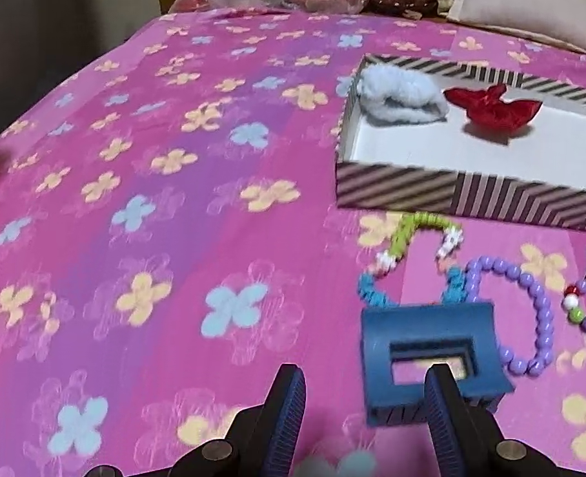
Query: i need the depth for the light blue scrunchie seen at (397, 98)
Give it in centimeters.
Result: Roughly 32.7 cm.
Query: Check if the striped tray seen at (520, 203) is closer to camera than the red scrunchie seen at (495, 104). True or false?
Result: true
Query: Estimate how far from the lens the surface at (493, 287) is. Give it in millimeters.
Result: About 210 mm from the camera.
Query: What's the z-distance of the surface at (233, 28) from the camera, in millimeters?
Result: It's 670 mm away.
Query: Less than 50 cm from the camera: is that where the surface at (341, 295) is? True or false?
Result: true
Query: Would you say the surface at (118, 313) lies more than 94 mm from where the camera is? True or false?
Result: true
